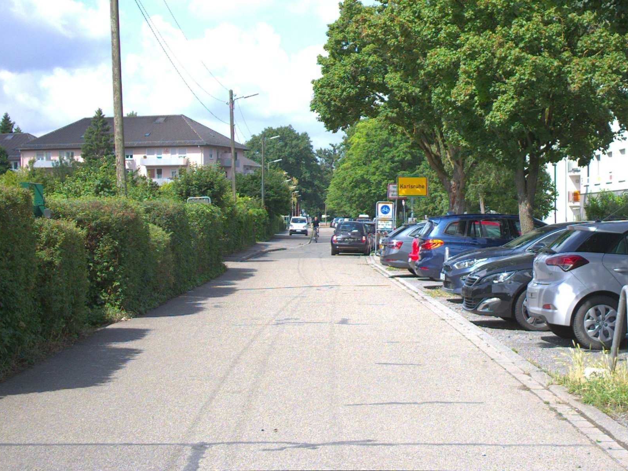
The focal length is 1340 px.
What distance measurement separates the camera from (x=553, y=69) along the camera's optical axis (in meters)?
23.5

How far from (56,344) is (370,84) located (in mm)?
24879

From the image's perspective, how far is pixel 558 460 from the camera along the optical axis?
28.0 ft

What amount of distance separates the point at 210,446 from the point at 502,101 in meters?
17.7

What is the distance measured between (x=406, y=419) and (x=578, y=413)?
56.1 inches

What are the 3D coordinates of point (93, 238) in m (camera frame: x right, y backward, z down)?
(-2.74, -16.75, 0.04)

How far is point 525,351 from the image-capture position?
50.2 ft

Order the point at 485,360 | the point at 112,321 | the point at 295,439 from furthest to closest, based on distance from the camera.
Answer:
the point at 112,321
the point at 485,360
the point at 295,439

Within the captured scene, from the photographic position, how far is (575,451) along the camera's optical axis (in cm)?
887

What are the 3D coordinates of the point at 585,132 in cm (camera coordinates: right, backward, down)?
(554, -2731, -208)

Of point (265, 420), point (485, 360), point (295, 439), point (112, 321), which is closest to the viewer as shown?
point (295, 439)

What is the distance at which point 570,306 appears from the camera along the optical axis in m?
15.1

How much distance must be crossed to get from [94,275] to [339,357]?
144 inches

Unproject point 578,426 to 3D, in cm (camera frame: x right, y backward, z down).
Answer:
(195, -989, 140)

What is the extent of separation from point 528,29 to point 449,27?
237 centimetres

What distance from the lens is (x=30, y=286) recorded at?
13.0 m

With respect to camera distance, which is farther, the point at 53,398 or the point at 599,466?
the point at 53,398

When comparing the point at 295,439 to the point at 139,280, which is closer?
the point at 295,439

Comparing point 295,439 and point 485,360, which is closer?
point 295,439

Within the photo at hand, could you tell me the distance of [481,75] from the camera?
24.2m

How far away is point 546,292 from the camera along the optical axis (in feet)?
51.5

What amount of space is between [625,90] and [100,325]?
10.2m

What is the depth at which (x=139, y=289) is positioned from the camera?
2001cm
